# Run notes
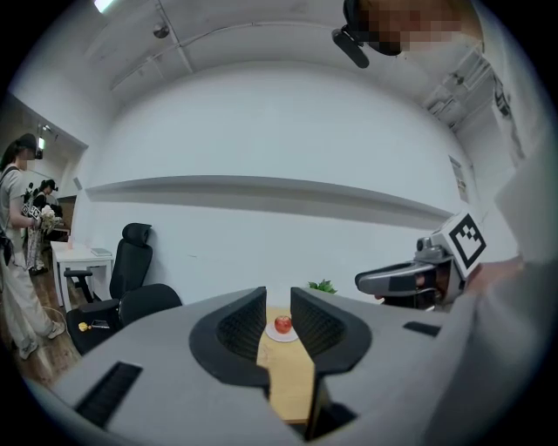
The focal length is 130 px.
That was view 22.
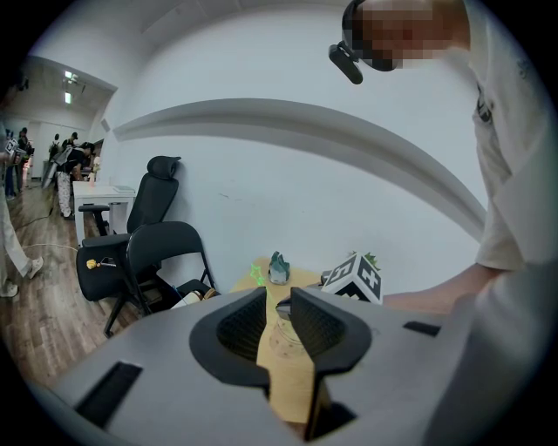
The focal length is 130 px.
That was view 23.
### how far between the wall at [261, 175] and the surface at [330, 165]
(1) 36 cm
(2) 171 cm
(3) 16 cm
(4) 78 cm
1

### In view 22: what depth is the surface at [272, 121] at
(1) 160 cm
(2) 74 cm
2

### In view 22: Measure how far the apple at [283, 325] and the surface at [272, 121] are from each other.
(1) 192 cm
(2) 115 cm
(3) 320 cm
2

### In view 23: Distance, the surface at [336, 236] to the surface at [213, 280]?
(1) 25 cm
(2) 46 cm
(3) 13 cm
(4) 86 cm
4

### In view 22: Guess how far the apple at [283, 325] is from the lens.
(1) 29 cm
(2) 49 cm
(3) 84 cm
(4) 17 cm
2

